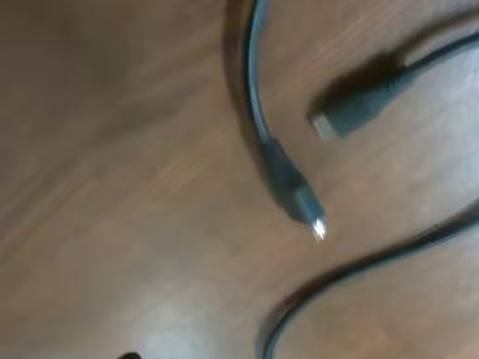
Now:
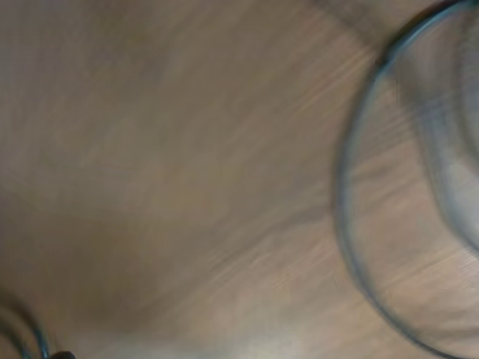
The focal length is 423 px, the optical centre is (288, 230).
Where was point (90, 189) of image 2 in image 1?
out of view
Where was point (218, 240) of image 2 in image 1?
[6, 166]
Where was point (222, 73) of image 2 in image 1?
out of view
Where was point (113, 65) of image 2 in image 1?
out of view
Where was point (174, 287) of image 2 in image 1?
out of view
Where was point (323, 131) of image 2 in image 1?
out of view
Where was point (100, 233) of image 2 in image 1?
out of view
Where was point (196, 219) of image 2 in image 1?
out of view
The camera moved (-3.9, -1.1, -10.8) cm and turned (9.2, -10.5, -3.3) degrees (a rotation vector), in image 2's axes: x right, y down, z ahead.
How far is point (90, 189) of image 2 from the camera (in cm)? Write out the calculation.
Match in image 1: out of view, so can't triangulate
Depth by eye ≈ 33.2 cm
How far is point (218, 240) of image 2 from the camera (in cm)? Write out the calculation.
Match in image 1: (6, 166)
Lens distortion: small
Without the rotation = (6, 166) rotated by (-9.2, 10.5, 3.3) degrees = (111, 225)
Shift in x = 111 − 218 = -107 px
Pixels from centre = 111 − 288 = -177 px
Depth = (focal length × move right − pixels from centre × move ahead) ÷ shift = (423 × (-3.9) − (-177) × (-10.8)) ÷ (-107) = (-1649.7 − 1911.6) ÷ (-107) = -3561.3 ÷ (-107) = 33.3 cm
